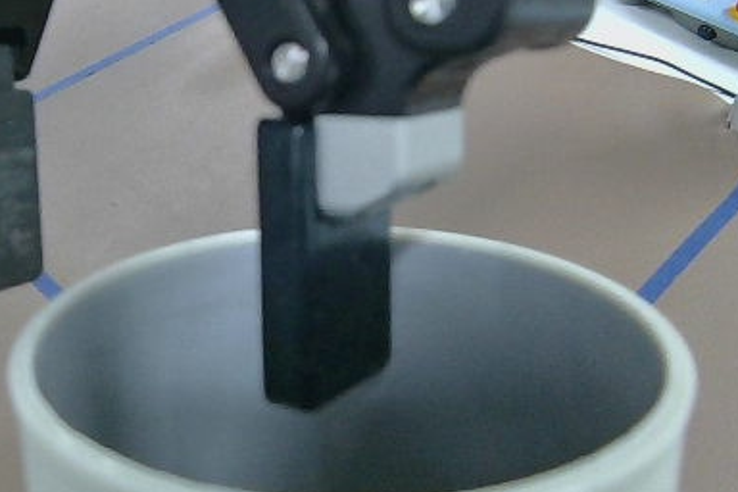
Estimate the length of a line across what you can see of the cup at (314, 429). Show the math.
True span ≈ 8.8 cm
Edge pixels: (20, 429), (687, 429)
Apparent span = 687 - 20 = 667 px
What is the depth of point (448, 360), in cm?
16.2
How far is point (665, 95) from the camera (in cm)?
58.7
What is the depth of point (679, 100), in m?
0.581
